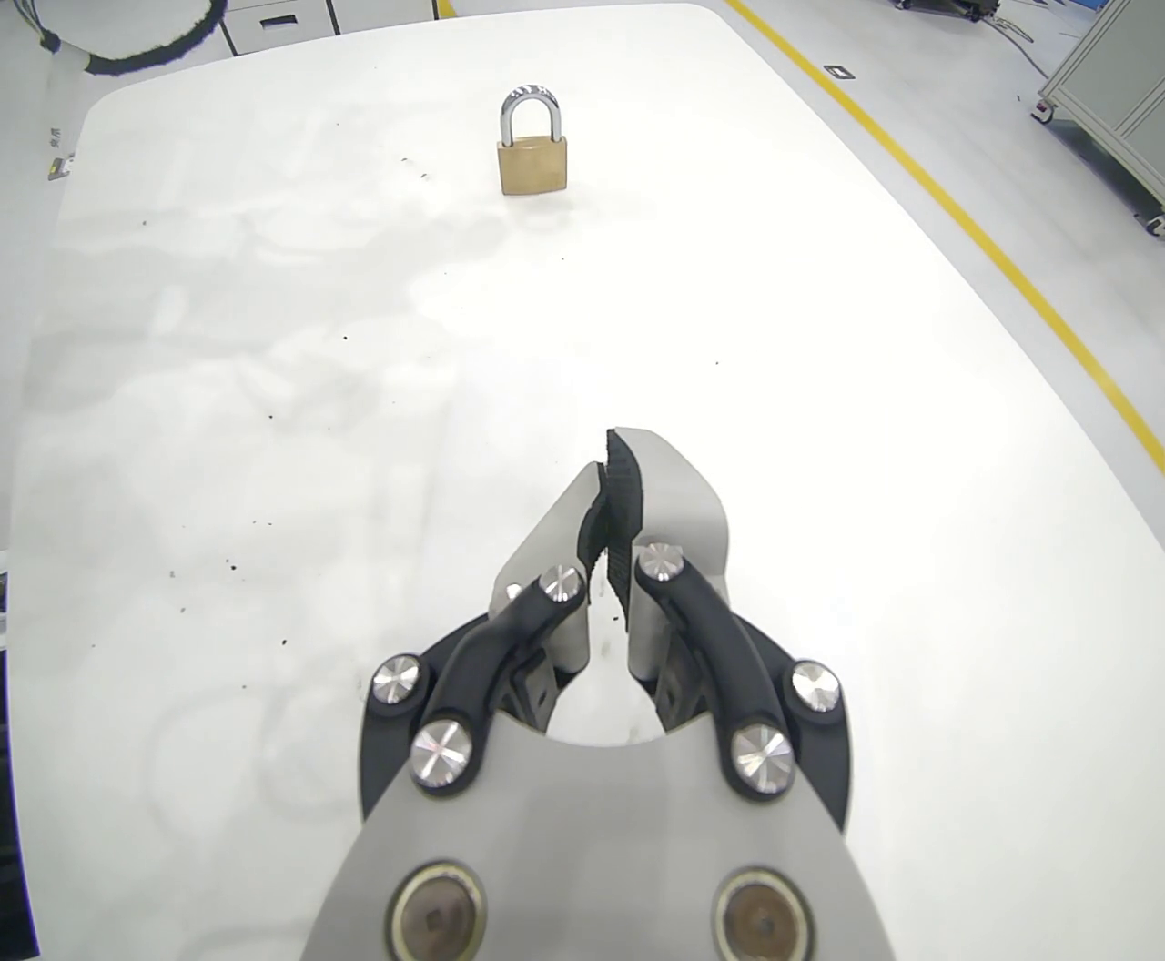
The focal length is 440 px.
Looking at the brass padlock, how wide is it?
Options: 3.0in | 5.7in | 1.6in

1.6in

Which is nearer to us in this shot, the brass padlock or the silver shackle?
Options: the brass padlock | the silver shackle

the silver shackle

